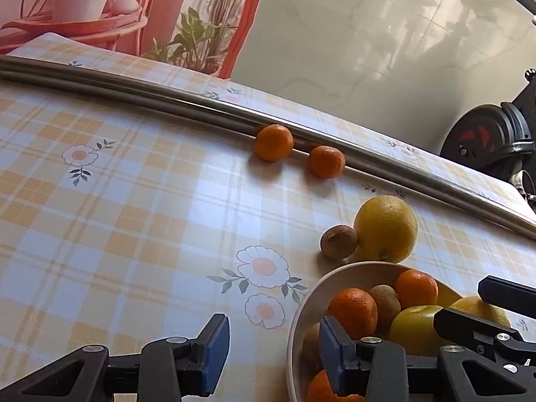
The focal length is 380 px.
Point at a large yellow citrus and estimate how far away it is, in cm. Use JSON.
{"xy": [384, 226], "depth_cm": 28.3}
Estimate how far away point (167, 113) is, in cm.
36.7
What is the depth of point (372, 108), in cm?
150.7
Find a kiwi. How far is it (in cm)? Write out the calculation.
Position in the image: (339, 242)
Opposite edges: (320, 242), (357, 242)
Size in pixels = 357 - 320 = 37 px
Physical size ≈ 2.8 cm
Depth = focal length * physical size / size in pixels = 380 * 2.8 / 37 = 28.8 cm
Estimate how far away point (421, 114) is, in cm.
151.6
